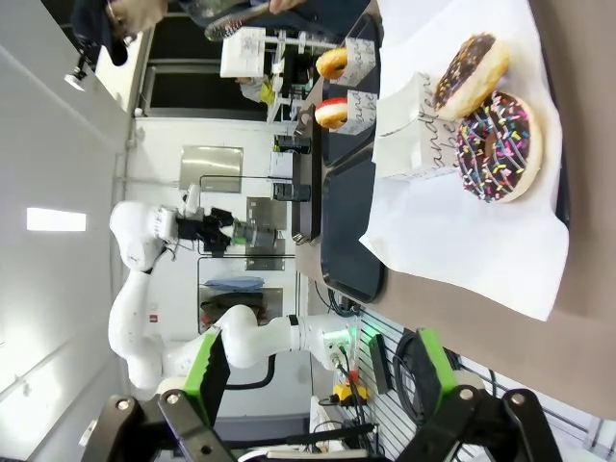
| depth to the point at (479, 135) (m) | 0.24 |
| the point at (248, 143) rearward offset from the point at (35, 66) (m) | 1.87 |
| range to the point at (194, 86) (m) | 3.55 |
| the point at (291, 396) vs the point at (360, 37) nearer | point at (360, 37) |
| the point at (363, 144) observed depth (m) | 0.60 |
| distance between the point at (248, 143) and the point at (291, 396) (m) | 2.75 |
